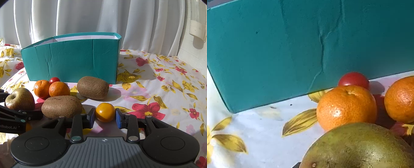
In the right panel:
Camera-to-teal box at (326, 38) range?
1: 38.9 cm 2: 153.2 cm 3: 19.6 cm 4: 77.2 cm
3
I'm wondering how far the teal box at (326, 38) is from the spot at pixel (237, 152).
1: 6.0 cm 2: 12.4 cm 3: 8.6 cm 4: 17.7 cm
2
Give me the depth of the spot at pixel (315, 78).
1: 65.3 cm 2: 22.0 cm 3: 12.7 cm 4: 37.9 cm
2
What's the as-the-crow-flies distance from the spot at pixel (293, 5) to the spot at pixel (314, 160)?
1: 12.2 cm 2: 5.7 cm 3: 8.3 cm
1
